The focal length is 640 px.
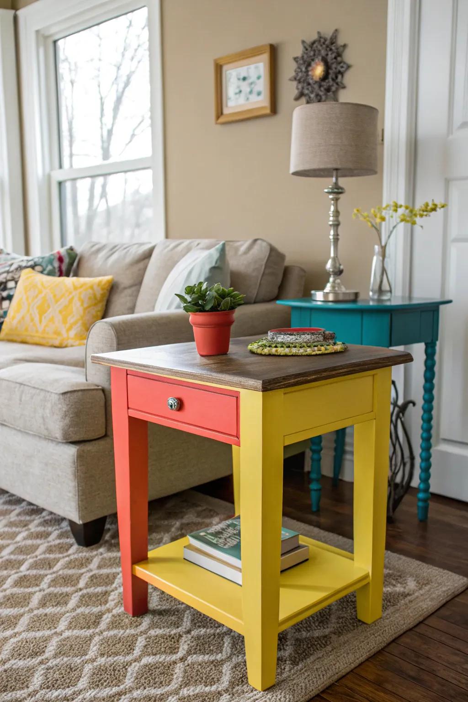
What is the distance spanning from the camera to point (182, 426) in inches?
51.8

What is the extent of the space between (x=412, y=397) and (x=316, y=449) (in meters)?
0.45

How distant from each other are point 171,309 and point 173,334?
9.5 inches

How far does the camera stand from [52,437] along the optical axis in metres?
1.85

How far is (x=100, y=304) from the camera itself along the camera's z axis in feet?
9.18

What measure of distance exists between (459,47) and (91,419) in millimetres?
1725

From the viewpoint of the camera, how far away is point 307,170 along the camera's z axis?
2.16 metres

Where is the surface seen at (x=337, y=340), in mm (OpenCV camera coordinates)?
(329, -33, 2021)

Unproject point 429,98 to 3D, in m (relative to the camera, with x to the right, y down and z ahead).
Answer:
(0.69, -0.89, 2.24)

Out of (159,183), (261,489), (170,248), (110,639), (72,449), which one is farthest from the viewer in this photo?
(159,183)

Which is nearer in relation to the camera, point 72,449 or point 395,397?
point 72,449

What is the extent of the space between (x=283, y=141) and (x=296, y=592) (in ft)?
6.46

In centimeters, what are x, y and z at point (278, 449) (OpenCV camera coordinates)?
(8, 18, 118)

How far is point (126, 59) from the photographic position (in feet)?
11.9

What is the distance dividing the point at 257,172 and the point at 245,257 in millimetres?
563

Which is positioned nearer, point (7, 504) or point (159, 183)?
point (7, 504)

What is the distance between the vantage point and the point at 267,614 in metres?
1.21

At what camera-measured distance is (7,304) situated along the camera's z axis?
3.01m

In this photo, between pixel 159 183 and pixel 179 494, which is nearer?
pixel 179 494

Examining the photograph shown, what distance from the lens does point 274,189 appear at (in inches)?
110

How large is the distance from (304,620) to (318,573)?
5.9 inches

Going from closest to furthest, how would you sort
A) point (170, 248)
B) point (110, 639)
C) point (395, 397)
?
point (110, 639)
point (395, 397)
point (170, 248)

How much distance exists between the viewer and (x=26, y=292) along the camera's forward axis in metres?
2.91
